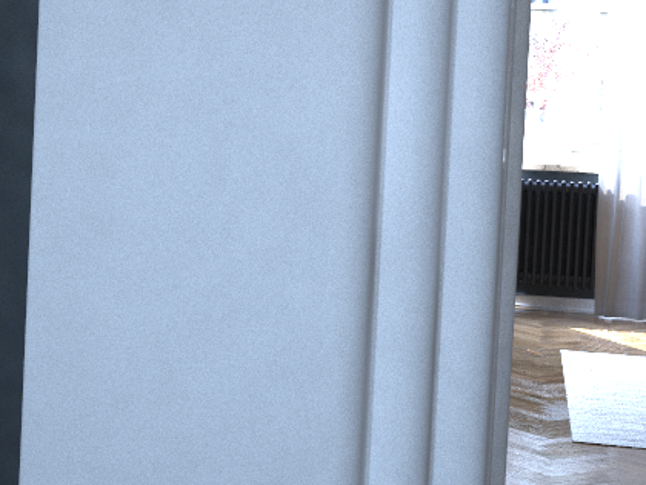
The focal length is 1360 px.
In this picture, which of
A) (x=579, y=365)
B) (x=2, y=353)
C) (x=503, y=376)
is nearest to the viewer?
(x=2, y=353)

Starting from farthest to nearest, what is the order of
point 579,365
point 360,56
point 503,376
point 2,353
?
point 579,365 → point 503,376 → point 2,353 → point 360,56

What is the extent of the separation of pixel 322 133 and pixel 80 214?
0.06 metres

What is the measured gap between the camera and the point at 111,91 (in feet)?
1.00

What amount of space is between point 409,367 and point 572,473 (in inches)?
147

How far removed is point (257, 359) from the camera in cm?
30

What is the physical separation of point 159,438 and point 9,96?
10 centimetres

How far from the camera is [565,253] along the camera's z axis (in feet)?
25.9

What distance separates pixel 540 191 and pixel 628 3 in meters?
1.14

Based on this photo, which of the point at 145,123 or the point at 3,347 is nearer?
the point at 145,123

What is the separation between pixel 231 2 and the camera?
0.30 meters

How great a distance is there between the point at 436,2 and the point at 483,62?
0.07 ft

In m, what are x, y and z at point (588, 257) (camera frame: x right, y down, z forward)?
(1.51, 0.08, 7.88)

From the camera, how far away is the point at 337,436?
30 cm

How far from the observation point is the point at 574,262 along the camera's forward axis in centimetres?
774

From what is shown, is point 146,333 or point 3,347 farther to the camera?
point 3,347

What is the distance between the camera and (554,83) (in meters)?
8.05

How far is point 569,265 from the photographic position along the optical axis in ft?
25.4

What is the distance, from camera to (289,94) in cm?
30

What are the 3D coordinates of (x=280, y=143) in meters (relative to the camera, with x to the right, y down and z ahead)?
(-0.01, -0.02, 0.30)

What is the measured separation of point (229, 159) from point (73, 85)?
0.04 meters

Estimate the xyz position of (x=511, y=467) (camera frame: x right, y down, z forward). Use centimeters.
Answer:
(54, 64, 396)
